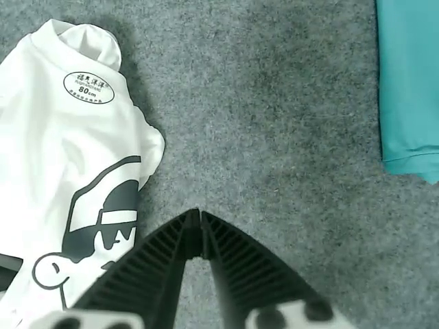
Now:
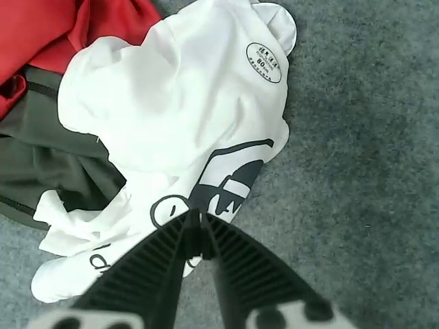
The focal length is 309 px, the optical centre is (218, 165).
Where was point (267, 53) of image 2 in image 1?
[87, 77]
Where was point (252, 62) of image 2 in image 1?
[73, 93]
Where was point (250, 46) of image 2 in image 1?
[67, 78]
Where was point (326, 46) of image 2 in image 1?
[162, 38]
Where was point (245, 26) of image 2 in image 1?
[55, 61]
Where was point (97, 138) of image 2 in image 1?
out of view
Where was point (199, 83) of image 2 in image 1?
[14, 142]
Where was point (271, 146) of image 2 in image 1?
[138, 161]
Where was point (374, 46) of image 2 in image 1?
[206, 17]
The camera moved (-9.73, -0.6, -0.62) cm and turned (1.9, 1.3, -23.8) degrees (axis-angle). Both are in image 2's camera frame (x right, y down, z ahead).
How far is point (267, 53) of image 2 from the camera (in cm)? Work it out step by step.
Match in image 1: (87, 77)
Lens distortion: small
Corrected for the turn = (87, 77) rotated by (-1.9, -1.3, 23.8) degrees = (125, 41)
Disparity in x = 125 − 267 = -142 px
Pixels from centre = 125 − 218 = -93 px
Depth = (focal length × move right − pixels from centre × move ahead) / disparity = (309 × (-9.73) − (-93) × (-0.62)) / (-142) = (-3006.57 − 57.66) / (-142) = -3064.23 / (-142) = 21.6 cm
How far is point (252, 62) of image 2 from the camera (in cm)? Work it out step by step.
Match in image 1: (73, 93)
Lens distortion: small
Corrected for the turn = (73, 93) rotated by (-1.9, -1.3, 23.8) degrees = (106, 49)
Disparity in x = 106 − 252 = -146 px
Pixels from centre = 106 − 218 = -112 px
Depth = (focal length × move right − pixels from centre × move ahead) / disparity = (309 × (-9.73) − (-112) × (-0.62)) / (-146) = (-3006.57 − 69.44) / (-146) = -3076.01 / (-146) = 21.1 cm
